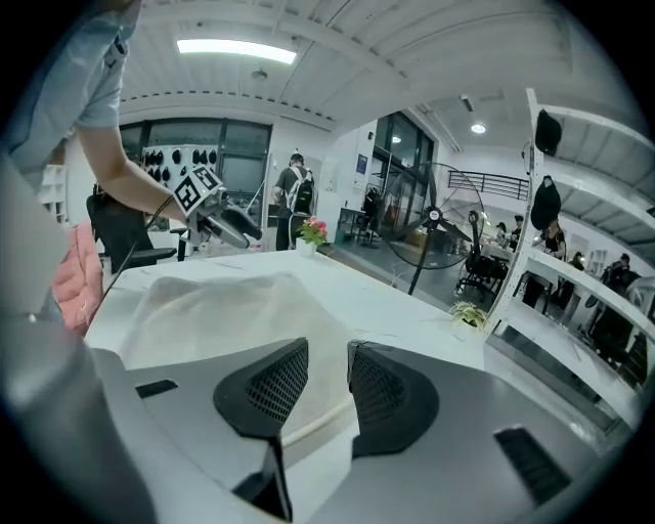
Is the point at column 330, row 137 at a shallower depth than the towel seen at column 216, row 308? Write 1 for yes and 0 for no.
0
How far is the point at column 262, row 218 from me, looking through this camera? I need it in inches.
110.7 in.
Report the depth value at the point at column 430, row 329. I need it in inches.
11.2 in, roughly.
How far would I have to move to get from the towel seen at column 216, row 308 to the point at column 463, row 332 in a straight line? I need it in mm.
~485 mm
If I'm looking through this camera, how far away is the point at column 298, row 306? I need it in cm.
30.3 cm or so.
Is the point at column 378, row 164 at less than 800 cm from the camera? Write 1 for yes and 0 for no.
1
